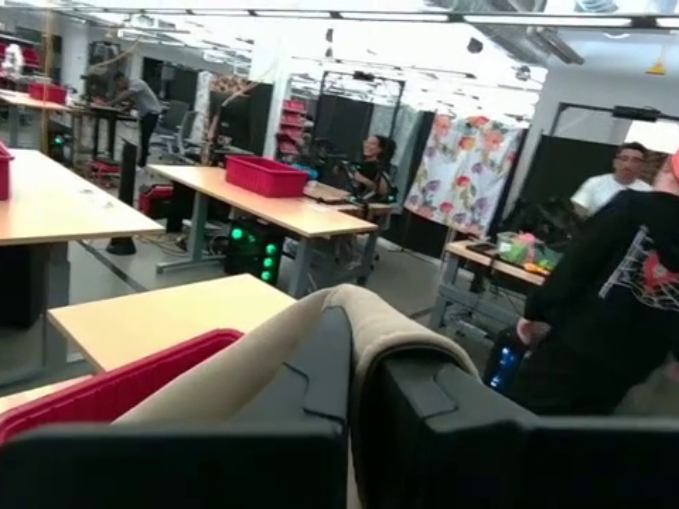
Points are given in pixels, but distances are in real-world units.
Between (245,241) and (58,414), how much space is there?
2981 mm

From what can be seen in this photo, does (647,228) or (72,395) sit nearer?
(72,395)

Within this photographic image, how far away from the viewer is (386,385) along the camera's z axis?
7.2 centimetres

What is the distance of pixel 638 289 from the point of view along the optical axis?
55.17 inches

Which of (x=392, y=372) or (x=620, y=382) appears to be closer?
(x=392, y=372)

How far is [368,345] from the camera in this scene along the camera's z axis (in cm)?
8.2

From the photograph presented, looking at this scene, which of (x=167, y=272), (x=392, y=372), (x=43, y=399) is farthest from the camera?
(x=167, y=272)

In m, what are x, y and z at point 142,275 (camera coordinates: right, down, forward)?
(-1.466, 0.152, 3.262)

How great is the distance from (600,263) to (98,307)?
1484 mm

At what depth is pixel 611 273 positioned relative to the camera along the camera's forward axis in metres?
1.435

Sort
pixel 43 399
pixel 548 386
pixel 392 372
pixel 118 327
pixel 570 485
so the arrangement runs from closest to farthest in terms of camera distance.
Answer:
pixel 570 485, pixel 392 372, pixel 43 399, pixel 118 327, pixel 548 386

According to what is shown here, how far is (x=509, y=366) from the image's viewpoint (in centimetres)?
301.5

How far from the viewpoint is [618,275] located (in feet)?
4.641

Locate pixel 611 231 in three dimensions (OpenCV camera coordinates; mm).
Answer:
(801, -69, 1425)

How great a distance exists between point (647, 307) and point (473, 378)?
1597 millimetres

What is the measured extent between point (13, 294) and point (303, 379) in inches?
115.68

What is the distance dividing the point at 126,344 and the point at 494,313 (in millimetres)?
2760

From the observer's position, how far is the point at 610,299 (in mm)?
1436

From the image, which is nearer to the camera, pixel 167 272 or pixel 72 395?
pixel 72 395

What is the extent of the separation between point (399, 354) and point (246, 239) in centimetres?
357.5

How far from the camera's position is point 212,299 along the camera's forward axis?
4.750ft

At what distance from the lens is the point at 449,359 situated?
0.079m

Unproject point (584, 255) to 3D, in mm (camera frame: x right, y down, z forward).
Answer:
(743, 2, 1461)
